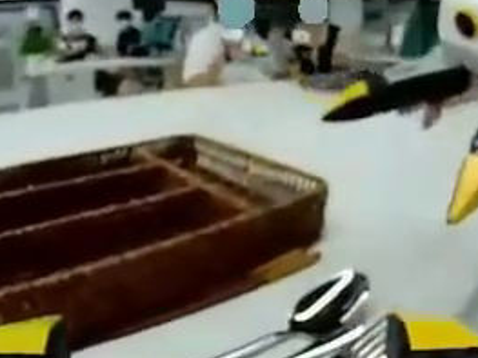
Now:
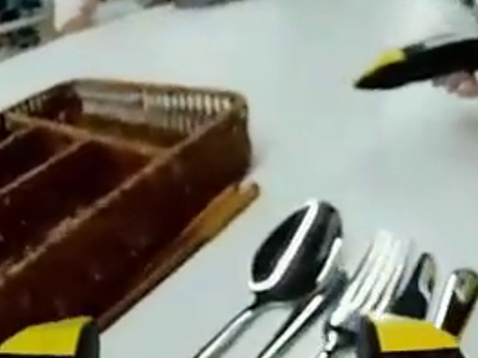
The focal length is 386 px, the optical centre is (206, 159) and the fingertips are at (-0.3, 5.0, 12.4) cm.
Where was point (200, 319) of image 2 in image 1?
[243, 328]
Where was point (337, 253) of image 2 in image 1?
[358, 309]
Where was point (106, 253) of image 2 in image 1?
[188, 270]
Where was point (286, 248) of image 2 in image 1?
[322, 296]
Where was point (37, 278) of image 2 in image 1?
[130, 272]
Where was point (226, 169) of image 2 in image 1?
[299, 236]
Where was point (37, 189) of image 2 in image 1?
[144, 213]
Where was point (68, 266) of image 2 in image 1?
[156, 271]
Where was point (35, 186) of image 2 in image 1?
[144, 210]
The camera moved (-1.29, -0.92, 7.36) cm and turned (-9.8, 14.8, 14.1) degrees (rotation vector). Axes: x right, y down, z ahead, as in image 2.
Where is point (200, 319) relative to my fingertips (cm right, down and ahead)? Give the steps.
In image 1: (243, 328)
Lens distortion: too large to triangulate
Depth by eye: about 18.1 cm
Right of the camera: about -0.3 cm
Down from the camera: about 8.0 cm
From the fingertips = (right, down, depth) - fingertips = (-0.3, 8.0, 18.1) - (-0.3, 5.0, 12.4) = (0.0, 3.0, 5.7) cm
Between the fingers? no
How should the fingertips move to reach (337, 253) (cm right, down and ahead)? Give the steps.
In image 1: (358, 309)
Lens distortion: too large to triangulate
Depth by eye: about 19.0 cm
Right of the camera: about 6.9 cm
Down from the camera: about 4.9 cm
From the fingertips = (right, down, depth) - fingertips = (6.9, 4.9, 19.0) - (-0.3, 5.0, 12.4) = (7.2, -0.1, 6.6) cm
Between the fingers? no
